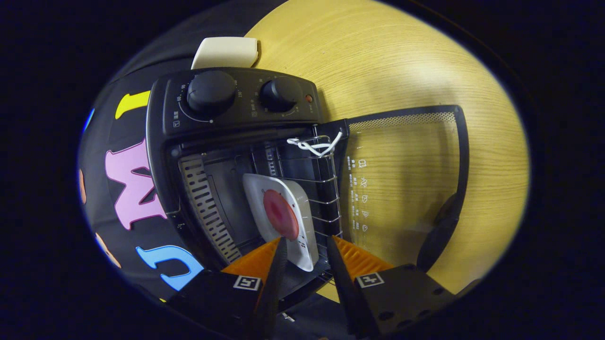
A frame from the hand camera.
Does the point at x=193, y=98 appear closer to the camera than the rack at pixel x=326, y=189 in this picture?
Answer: yes
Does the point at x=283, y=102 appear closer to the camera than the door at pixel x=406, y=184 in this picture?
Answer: yes
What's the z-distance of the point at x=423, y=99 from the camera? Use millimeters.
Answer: Estimated at 105mm.
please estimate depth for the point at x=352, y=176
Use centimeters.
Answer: 18.8cm or so.
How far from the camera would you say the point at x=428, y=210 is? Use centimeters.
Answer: It's 13.0cm away.
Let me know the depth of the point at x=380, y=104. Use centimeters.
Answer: Roughly 14.3cm from the viewpoint.
